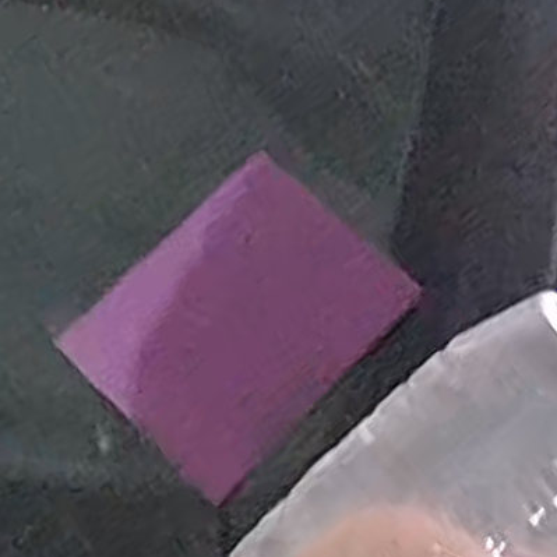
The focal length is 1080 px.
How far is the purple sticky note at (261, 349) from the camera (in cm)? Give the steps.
Opposite edges: (134, 425), (342, 219)
Physical size ≈ 14.0 cm
Size in pixels = sqrt((342 - 134)^2 + (425 - 219)^2) = 293 px
Depth = focal length * physical size / size in pixels = 1080 * 14.0 / 293 = 51.6 cm
